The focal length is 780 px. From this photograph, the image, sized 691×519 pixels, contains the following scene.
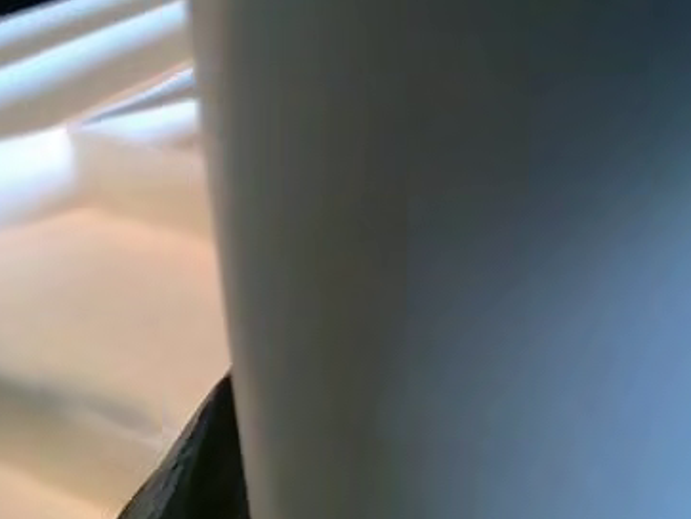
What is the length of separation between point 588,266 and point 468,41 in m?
0.014

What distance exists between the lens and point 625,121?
0.040 meters

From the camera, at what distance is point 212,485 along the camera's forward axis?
65 mm

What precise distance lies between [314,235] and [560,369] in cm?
1.7

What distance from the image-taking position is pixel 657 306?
0.144 ft

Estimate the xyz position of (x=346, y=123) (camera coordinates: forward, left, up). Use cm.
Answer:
(4.5, 0.0, 0.8)

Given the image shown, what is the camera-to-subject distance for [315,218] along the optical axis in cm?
4.8

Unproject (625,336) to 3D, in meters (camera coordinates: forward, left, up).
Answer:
(0.045, -0.017, -0.005)

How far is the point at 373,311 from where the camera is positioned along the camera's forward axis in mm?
48

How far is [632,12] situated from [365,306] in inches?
0.90

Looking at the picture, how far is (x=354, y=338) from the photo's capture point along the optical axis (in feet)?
0.164

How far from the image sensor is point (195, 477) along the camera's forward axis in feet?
0.215

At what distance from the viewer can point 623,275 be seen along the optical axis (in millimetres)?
44

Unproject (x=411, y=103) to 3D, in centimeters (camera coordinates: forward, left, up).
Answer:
(4.3, -0.4, 0.9)

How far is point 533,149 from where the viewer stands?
42mm

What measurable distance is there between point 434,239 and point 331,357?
12 mm
